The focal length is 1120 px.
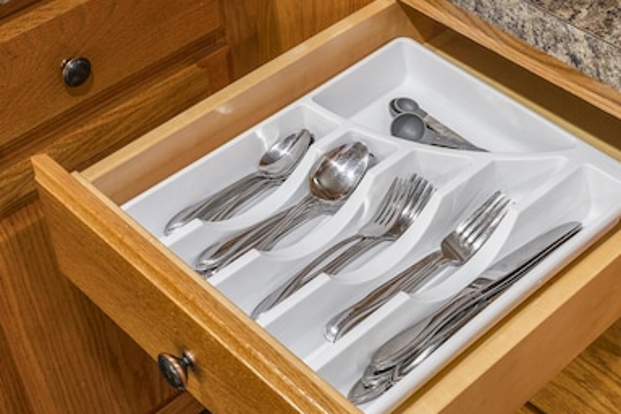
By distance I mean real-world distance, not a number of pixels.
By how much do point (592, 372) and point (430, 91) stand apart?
32 cm

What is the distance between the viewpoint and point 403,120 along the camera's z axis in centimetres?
106

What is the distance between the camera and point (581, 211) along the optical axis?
0.97 m

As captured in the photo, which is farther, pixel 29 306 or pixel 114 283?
pixel 29 306

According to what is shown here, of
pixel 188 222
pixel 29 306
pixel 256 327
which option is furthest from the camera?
pixel 29 306

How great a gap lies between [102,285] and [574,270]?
39 centimetres

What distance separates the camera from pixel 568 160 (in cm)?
97

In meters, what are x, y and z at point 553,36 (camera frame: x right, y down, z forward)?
(0.19, -0.14, 0.88)

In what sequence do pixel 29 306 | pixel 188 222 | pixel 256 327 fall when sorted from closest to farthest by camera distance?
1. pixel 256 327
2. pixel 188 222
3. pixel 29 306

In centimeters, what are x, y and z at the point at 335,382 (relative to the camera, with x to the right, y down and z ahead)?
(2, 13, 85)

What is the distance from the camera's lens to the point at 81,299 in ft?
4.01

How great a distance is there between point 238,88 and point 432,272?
25 centimetres

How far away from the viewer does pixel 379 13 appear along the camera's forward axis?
42.0 inches

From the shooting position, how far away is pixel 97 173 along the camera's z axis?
945 mm

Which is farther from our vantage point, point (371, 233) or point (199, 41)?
point (199, 41)

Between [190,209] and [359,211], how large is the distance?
15 centimetres

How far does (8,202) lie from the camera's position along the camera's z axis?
3.55 ft

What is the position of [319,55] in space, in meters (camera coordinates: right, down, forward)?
(0.01, -0.14, 1.06)

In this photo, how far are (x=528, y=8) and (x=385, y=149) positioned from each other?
194 mm

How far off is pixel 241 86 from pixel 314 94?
7cm

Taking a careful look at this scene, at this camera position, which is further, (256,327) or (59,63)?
(59,63)

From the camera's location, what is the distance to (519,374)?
0.84 metres

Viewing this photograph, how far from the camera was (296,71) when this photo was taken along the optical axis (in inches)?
41.1
